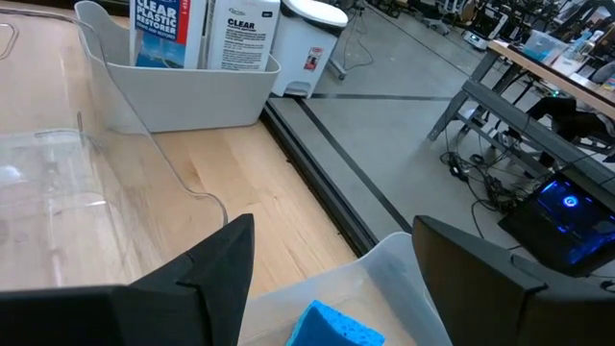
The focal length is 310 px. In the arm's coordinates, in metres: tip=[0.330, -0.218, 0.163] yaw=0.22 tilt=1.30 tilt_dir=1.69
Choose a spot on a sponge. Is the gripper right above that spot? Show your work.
Sponge: at (325, 328)
Going straight down, the gripper lands: below the picture
Offset right in the picture ≈ 0.042 m
Offset up in the picture ≈ 0.027 m
Picture right, in the arm's axes = (cos(yaw), sin(yaw)) = (cos(0.22), sin(0.22)) = (0.976, 0.218)
Picture up, in the arm's axes = (-sin(yaw), cos(yaw)) = (-0.218, 0.976)
Move = offset right × picture right + offset up × picture up = 0.042 × (0.976, 0.218) + 0.027 × (-0.218, 0.976) = (0.035, 0.036) m
New position = tip + move = (0.330, -0.218) + (0.035, 0.036) = (0.365, -0.182) m
Length of the move = √(0.035² + 0.036²) = 0.050 m
Lined up (within 0.02 m)? 0.050 ≥ 0.02, so no
